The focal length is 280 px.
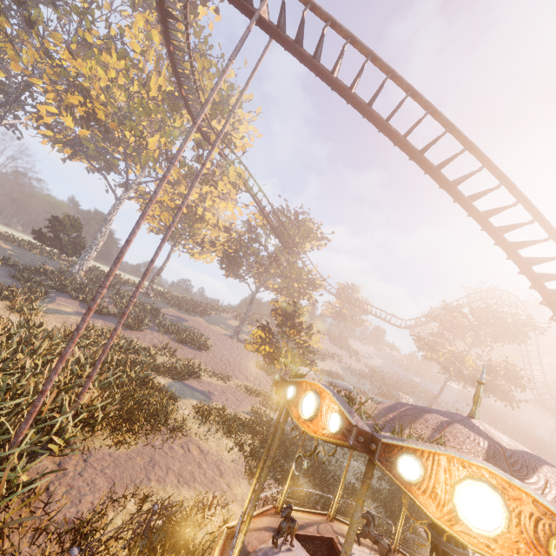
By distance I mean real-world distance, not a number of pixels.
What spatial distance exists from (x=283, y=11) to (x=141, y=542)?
642 inches

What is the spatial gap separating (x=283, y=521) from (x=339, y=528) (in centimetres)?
305

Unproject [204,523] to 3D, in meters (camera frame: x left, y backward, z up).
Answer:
(1.98, -7.51, -6.63)

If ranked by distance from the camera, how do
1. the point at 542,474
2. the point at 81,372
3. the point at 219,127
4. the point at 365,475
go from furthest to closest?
the point at 219,127
the point at 81,372
the point at 542,474
the point at 365,475

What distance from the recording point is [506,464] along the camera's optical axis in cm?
401

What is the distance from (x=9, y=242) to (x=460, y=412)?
64672 millimetres

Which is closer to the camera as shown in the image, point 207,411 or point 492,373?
point 207,411

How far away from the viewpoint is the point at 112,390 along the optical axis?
1134 cm

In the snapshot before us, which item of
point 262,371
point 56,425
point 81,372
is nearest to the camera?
point 56,425

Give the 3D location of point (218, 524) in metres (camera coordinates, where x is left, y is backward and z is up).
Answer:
(1.65, -7.69, -6.81)

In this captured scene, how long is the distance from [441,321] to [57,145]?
4847 centimetres

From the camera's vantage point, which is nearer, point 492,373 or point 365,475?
point 365,475

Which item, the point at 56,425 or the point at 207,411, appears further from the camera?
the point at 207,411

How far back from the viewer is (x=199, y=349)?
83.5 feet

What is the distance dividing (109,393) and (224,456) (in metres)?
5.12

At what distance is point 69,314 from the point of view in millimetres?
20328

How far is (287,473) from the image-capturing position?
11.7 meters

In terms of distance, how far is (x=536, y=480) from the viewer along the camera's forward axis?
3.88m

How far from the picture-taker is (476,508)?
93.0 inches

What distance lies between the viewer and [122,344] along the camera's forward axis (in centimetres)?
1708

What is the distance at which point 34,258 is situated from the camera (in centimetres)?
3244

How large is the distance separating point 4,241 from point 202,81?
30236mm

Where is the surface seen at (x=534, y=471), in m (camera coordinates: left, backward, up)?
(-3.73, -4.04, -2.81)
